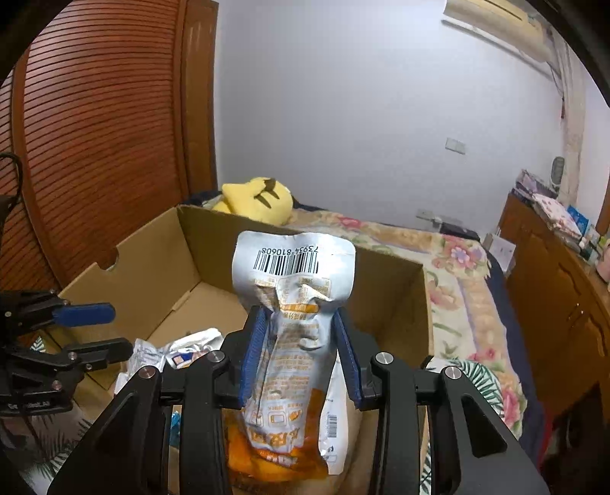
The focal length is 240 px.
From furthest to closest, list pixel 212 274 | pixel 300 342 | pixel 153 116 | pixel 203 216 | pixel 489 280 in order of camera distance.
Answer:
pixel 489 280
pixel 153 116
pixel 212 274
pixel 203 216
pixel 300 342

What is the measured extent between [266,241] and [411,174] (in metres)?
1.771

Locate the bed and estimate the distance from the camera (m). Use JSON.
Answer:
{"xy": [461, 282], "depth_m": 0.767}

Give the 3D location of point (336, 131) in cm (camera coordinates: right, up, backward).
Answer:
(27.9, 89.6, -156.6)

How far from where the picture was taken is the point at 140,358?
0.605 feet

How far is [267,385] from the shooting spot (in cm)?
9.7

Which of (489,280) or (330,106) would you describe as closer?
(489,280)

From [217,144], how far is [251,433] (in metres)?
2.224

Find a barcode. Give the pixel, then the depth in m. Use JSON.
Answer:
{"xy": [287, 262], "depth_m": 0.127}

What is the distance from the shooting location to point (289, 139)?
5.591 feet

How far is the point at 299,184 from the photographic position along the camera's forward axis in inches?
74.85

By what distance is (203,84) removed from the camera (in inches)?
54.72

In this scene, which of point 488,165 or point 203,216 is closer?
point 203,216

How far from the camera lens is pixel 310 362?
105 mm

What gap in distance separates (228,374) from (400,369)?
6.1cm

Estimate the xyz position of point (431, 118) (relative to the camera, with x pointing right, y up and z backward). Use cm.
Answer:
(94.4, 95.2, -127.2)

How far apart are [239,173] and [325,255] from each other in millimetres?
2095

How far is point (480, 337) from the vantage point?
21.49 inches

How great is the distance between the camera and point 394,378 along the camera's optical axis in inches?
2.58
